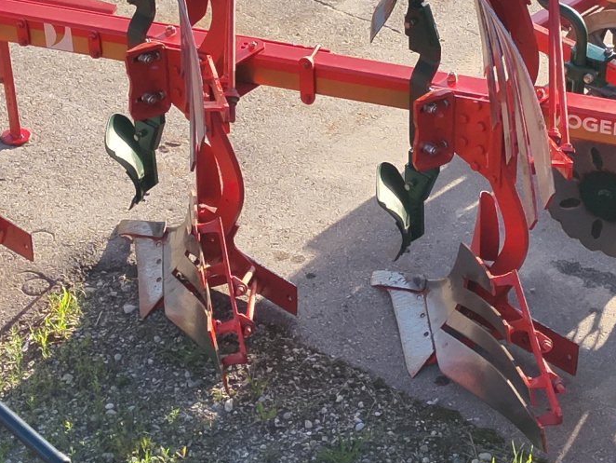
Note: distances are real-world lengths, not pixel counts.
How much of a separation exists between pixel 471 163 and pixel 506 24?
21.3 inches

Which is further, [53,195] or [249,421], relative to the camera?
[53,195]

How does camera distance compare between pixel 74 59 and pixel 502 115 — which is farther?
pixel 74 59

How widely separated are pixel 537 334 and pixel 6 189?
2.56m

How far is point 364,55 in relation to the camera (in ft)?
23.2

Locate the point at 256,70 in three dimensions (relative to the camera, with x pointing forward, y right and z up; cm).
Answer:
(498, -18, 57)

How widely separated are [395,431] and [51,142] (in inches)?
96.3

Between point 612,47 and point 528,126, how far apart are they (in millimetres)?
1705

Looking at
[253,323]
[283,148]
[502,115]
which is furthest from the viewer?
[283,148]

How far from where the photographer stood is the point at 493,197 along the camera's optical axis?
4.93 meters

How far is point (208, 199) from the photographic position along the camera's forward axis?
5.23m

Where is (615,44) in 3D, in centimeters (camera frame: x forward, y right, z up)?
(602, 133, 81)

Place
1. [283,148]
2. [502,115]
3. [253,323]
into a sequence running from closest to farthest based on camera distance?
[502,115]
[253,323]
[283,148]

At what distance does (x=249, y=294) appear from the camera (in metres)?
5.33

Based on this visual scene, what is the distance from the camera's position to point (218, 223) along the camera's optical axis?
17.2ft

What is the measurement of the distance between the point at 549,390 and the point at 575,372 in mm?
303

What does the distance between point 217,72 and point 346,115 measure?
1.84 meters

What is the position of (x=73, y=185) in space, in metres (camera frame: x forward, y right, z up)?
(6.30, -1.04, 0.20)

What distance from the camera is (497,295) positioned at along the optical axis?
16.6 ft

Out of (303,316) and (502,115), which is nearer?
(502,115)

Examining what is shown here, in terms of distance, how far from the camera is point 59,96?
6894 mm

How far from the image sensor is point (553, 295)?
5.58 metres

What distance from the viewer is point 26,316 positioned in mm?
5603
